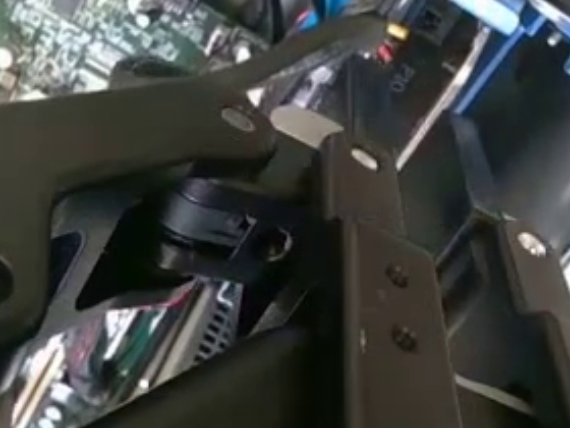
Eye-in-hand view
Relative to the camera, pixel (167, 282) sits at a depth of 11 cm.
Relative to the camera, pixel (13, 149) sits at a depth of 9 cm.
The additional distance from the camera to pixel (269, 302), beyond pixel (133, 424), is 4 cm.
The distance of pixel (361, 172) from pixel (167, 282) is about 3 cm.
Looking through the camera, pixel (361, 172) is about 12 cm away.
